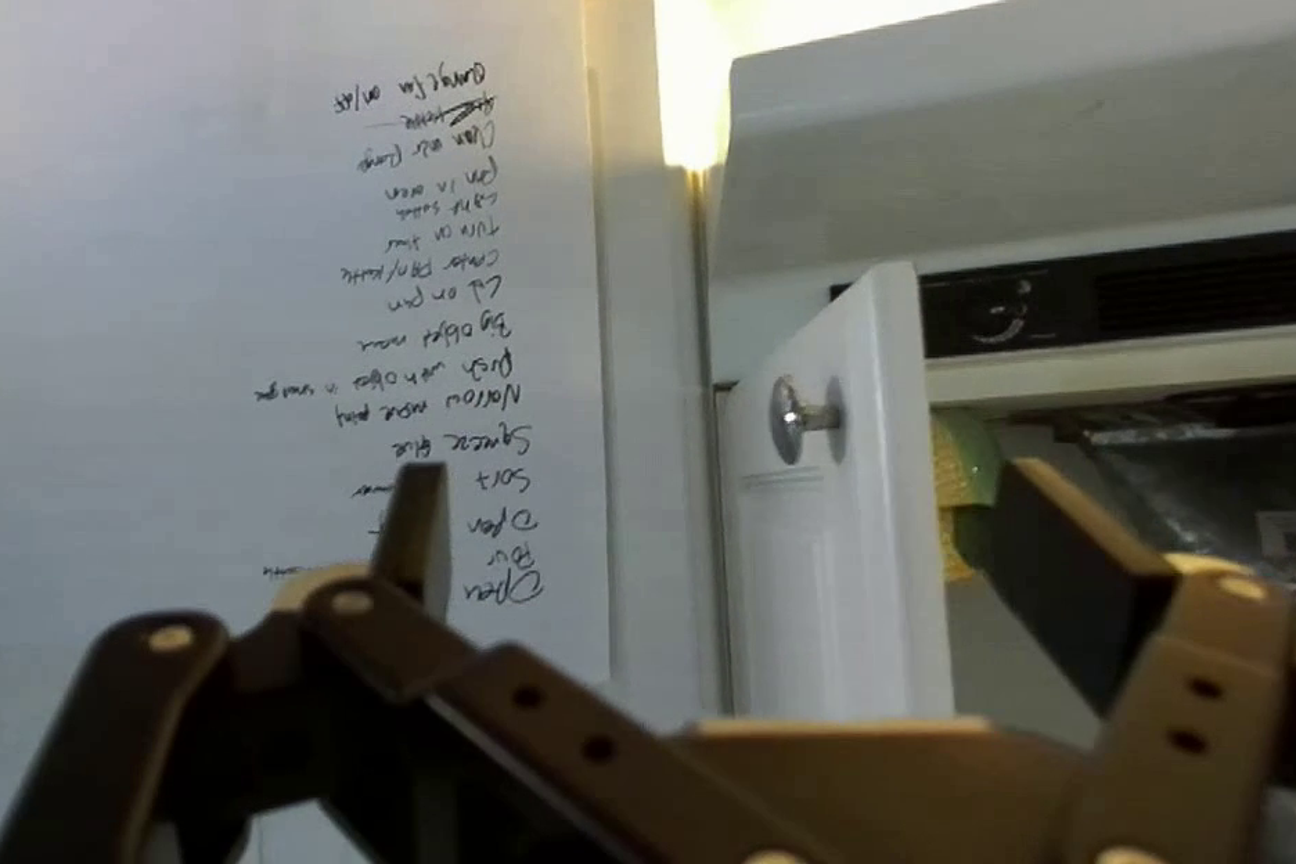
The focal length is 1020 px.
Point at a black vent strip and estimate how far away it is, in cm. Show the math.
Position in the image: (1206, 290)
Edges: (1165, 246), (1176, 336)
Apparent size = √((1176 − 1165)² + (336 − 246)²) = 91 px
Physical size ≈ 5.0 cm
Distance from the camera = focal length × physical size / apparent size = 1020 × 5.0 / 91 = 56.0 cm
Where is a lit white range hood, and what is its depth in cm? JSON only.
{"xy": [1071, 146], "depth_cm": 51.4}
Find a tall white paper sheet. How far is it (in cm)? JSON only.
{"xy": [197, 352], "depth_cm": 85.2}
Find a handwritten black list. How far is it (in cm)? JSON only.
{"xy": [431, 324], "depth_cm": 76.2}
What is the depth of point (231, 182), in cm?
84.5
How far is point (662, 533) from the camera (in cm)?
68.8
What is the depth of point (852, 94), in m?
0.505
